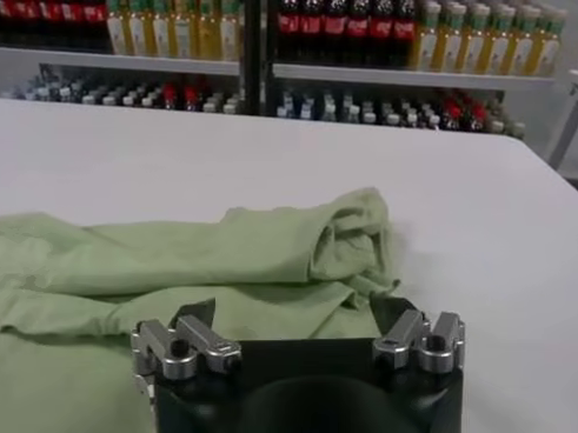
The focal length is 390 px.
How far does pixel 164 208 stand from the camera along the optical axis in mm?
385

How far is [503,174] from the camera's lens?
0.480 meters

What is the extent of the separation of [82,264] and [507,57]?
133.2 cm

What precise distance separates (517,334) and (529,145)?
129.2cm

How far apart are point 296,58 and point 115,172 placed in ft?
3.104

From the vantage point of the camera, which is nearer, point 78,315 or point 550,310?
point 78,315

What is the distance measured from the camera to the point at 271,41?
1.197 meters

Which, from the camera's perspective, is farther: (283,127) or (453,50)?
(453,50)

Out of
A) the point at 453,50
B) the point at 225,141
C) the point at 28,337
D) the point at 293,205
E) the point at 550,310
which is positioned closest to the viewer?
the point at 28,337

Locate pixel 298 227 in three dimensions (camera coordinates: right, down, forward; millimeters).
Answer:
(7, 8, 296)

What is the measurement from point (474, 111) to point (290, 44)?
646mm

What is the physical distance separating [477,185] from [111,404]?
0.423 metres

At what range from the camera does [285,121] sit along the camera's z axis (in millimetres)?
602

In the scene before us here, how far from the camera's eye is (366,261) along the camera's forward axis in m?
0.290

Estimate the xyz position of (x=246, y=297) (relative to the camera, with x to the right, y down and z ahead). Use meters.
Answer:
(-0.029, 0.055, 0.266)

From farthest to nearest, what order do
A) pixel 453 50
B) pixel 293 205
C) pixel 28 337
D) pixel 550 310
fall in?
1. pixel 453 50
2. pixel 293 205
3. pixel 550 310
4. pixel 28 337

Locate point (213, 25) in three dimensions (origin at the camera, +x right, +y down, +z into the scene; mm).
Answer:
(-237, -599, 1223)

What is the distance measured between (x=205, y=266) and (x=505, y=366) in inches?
8.20

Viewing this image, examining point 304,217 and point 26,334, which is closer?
point 26,334

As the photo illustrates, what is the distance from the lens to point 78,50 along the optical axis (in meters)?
1.264

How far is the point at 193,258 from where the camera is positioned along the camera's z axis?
28.8cm

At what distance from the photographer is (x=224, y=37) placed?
1.225 m

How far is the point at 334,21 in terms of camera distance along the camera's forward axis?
1.192 metres
